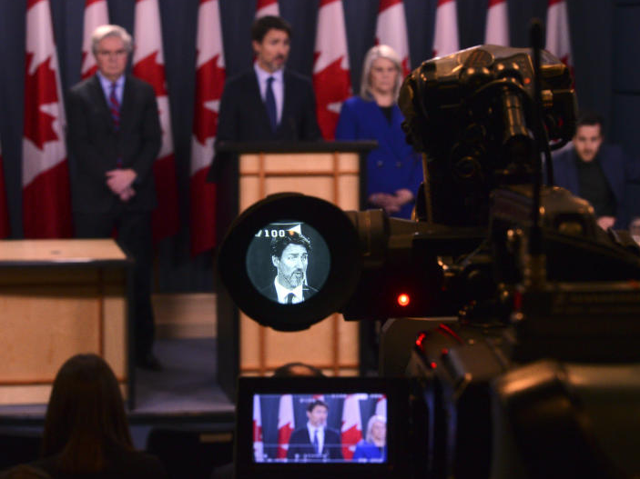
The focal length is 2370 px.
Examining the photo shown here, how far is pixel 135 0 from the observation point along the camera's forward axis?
1333cm

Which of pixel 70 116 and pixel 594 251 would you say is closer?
pixel 594 251

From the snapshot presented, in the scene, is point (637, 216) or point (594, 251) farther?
point (637, 216)

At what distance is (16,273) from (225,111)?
68.5 inches

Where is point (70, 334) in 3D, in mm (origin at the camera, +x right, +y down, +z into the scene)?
(-1059, 402, 10080)

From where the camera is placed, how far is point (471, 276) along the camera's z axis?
1.98m

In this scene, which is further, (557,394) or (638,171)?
(638,171)

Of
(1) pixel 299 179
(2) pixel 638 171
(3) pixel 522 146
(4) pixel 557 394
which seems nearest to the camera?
(4) pixel 557 394

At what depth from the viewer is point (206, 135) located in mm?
13139

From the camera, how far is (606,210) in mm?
11726

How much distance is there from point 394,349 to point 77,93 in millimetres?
9131

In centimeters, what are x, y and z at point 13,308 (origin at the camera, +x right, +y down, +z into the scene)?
(-130, 29, 1002)

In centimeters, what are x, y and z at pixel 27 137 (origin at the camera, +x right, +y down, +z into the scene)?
(-158, -55, 1283)

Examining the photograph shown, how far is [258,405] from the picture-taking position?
219cm

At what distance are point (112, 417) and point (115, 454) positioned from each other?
0.13m

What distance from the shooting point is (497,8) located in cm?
1365

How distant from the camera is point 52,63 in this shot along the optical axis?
12.7 metres

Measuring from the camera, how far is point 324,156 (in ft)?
33.1

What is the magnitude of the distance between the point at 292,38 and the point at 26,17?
1.61 metres

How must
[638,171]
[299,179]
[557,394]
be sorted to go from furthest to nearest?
[638,171] > [299,179] > [557,394]

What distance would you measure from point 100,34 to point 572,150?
2.44 meters

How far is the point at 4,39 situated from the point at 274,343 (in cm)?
363

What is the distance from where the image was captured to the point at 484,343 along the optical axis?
1769mm
